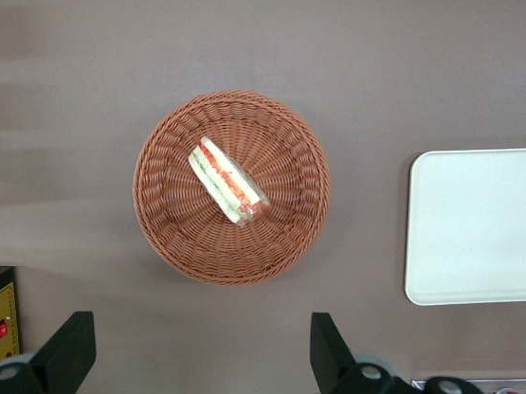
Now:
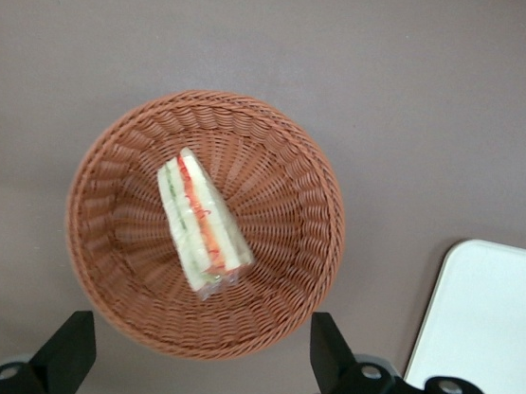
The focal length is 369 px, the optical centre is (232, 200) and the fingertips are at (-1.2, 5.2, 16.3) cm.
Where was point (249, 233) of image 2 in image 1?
[262, 186]
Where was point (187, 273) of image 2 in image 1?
[226, 213]
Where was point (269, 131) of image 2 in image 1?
[258, 110]
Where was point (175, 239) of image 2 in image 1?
[213, 196]
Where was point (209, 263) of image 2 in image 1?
[240, 203]
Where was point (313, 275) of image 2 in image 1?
[314, 204]
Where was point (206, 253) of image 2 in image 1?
[236, 197]
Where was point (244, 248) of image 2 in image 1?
[261, 193]
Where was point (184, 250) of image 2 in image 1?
[220, 200]
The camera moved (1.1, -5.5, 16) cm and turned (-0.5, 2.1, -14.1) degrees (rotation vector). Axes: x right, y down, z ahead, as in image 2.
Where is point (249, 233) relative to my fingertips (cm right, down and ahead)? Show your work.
Match in image 1: (262, 186)
Lens distortion: small
Without the rotation = (262, 186) rotated by (0.5, -2.1, 14.1) degrees = (251, 189)
Shift in y = 189 - 233 = -44 px
Pixels from centre = 189 - 200 = -11 px
Depth = (focal length * move down - pixels from centre * move ahead) / shift = (369 * (-5.5) - (-11) * 16) / (-44) = (-2029.5 - (-176)) / (-44) = -1853.5 / (-44) = 42.1 cm
Right of the camera = (x - centre x) * depth / focal length = (249 - 232) * 42.1 / 369 = 1.9 cm
Down from the camera = (y - centre y) * depth / focal length = (233 - 200) * 42.1 / 369 = 3.8 cm
From the fingertips = (right, down, depth) - fingertips = (1.9, 3.8, 42.1) - (-1.2, 5.2, 16.3) = (3.1, -1.4, 25.8) cm
Would closing now pinch that exact spot? no
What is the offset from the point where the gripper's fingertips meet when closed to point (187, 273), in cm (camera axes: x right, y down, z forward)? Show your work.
Match in image 1: (226, 213)
Lens distortion: small
Without the rotation = (226, 213) rotated by (0.5, -2.1, 14.1) degrees = (210, 206)
Shift in y = 206 - 273 = -67 px
Pixels from centre = 206 - 200 = 6 px
Depth = (focal length * move down - pixels from centre * move ahead) / shift = (369 * (-5.5) - 6 * 16) / (-67) = (-2029.5 - 96) / (-67) = -2125.5 / (-67) = 31.7 cm
Right of the camera = (x - centre x) * depth / focal length = (187 - 232) * 31.7 / 369 = -3.9 cm
Down from the camera = (y - centre y) * depth / focal length = (273 - 200) * 31.7 / 369 = 6.3 cm
From the fingertips = (right, down, depth) - fingertips = (-3.9, 6.3, 31.7) - (-1.2, 5.2, 16.3) = (-2.7, 1.1, 15.4) cm
Would closing now pinch that exact spot? no
